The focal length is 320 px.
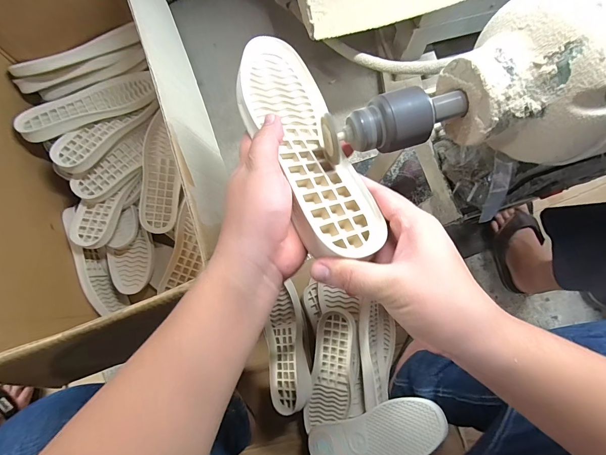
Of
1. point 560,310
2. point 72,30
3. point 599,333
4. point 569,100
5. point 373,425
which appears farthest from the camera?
point 560,310

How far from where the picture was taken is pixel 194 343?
22.5cm

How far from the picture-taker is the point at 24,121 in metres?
0.633

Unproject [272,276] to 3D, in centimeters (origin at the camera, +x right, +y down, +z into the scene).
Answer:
(-2.5, 4.0, 26.3)

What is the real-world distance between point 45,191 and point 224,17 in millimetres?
679

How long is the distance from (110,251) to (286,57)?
59.0 centimetres

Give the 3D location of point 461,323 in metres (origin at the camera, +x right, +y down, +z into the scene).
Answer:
(0.113, 0.068, 0.231)

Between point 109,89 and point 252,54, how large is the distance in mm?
473

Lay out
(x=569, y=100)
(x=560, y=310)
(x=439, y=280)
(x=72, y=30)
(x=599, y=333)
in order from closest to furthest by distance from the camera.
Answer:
(x=439, y=280) < (x=569, y=100) < (x=599, y=333) < (x=72, y=30) < (x=560, y=310)

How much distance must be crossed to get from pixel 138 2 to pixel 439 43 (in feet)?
2.427

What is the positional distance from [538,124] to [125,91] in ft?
2.393

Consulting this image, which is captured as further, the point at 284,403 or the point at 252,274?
the point at 284,403

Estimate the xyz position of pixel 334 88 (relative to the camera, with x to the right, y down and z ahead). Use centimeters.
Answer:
(8.9, -38.8, 91.1)

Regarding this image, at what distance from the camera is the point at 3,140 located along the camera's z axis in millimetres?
589

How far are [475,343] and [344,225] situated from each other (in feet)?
0.454

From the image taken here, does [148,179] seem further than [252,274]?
Yes

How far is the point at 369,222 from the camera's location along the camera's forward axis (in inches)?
11.61

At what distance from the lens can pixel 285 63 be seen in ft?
1.284

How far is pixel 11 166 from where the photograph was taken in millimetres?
584

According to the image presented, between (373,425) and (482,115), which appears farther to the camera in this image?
(373,425)

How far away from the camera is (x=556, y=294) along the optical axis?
0.822m

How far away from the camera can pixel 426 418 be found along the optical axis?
1.830 ft

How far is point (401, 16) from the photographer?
0.589 m
